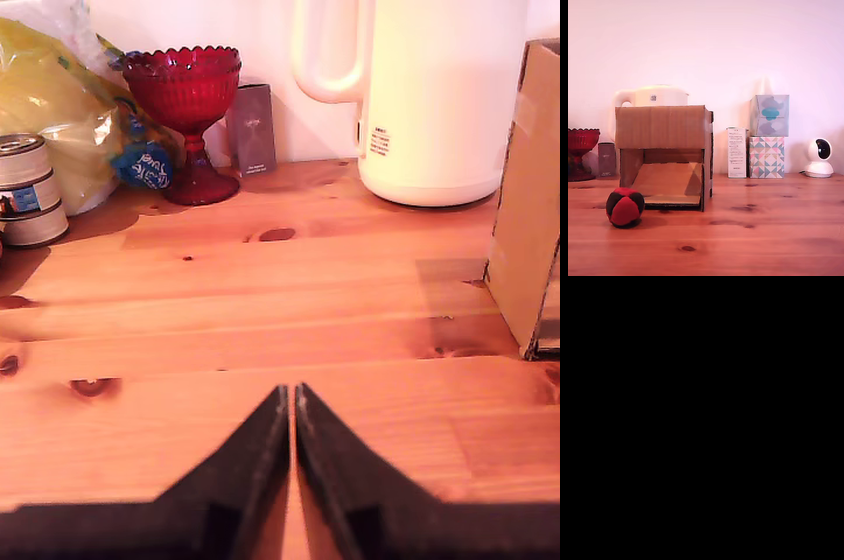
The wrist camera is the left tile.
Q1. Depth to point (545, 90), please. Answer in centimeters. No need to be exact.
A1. Around 29 centimeters.

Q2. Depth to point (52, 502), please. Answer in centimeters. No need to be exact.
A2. Around 26 centimeters.

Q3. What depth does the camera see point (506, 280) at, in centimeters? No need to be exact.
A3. Around 37 centimeters.

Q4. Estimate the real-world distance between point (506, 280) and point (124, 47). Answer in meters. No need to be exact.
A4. Around 0.51 meters.

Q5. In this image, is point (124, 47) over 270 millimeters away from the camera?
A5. Yes.

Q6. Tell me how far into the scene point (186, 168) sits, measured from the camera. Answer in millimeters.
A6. Around 604 millimeters.

